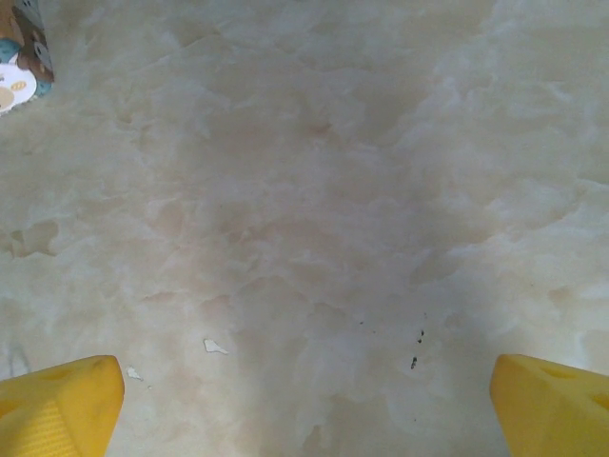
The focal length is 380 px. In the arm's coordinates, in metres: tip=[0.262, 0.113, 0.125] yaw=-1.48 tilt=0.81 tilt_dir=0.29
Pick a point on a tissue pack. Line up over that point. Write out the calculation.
Tissue pack: pixel (19, 57)
Spot straight below the gripper: (350, 368)
Offset right in the picture ~ -0.235 m
Offset up in the picture ~ 0.221 m
Picture right, in the arm's axes = (cos(yaw), sin(yaw)) = (cos(-1.48), sin(-1.48)) = (0.091, -0.996)
Picture up, in the arm's axes = (-sin(yaw), cos(yaw)) = (0.996, 0.091)
Move = offset right * picture right + offset up * picture up = -0.235 * (0.091, -0.996) + 0.221 * (0.996, 0.091) = (0.199, 0.254) m
New position = tip + move = (0.262, 0.113) + (0.199, 0.254) = (0.461, 0.367) m
Distance to move = sqrt(0.199**2 + 0.254**2) = 0.323 m
Already lined up (within 0.02 m)? 0.323 >= 0.02, so no
